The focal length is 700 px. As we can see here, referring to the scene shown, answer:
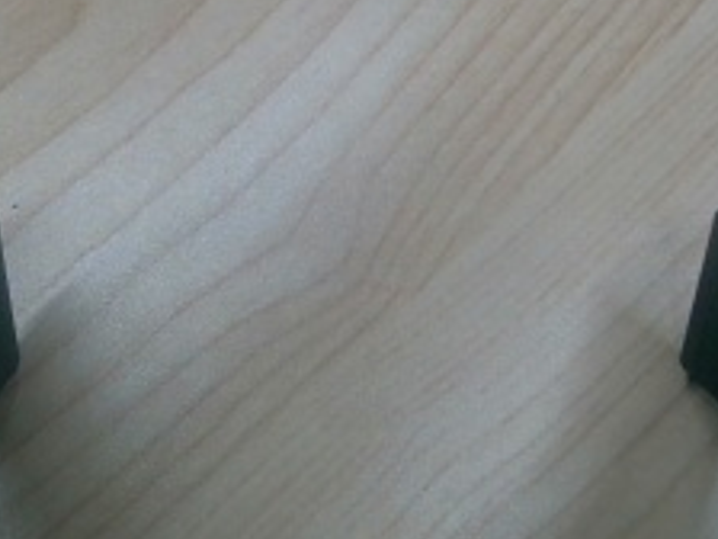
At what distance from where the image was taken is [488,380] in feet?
0.455

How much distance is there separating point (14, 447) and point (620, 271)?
0.404 feet

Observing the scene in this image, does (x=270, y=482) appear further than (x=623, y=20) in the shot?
No

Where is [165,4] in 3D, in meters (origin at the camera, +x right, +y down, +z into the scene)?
(-0.044, -0.060, 0.151)

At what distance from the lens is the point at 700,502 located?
0.138m

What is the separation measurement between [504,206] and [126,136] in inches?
3.19

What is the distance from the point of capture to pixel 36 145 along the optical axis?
140mm

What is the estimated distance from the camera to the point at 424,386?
0.449 feet

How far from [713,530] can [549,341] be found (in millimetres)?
44

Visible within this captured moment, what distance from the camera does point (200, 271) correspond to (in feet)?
0.450

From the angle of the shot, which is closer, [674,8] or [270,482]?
[270,482]

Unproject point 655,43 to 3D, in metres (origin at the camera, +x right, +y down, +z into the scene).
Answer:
(0.067, -0.052, 0.163)

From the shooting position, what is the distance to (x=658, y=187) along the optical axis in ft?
0.504

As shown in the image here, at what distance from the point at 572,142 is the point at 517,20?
0.032 m

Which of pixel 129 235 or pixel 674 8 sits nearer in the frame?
pixel 129 235

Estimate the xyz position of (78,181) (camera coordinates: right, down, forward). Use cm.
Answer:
(-5.8, -1.8, 13.9)

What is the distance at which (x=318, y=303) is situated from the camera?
0.138m

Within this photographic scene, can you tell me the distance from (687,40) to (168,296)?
0.427 ft

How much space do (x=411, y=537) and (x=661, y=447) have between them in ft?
0.167

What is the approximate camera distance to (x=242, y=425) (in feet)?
0.430

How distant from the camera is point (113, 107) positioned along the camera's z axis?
0.471 feet
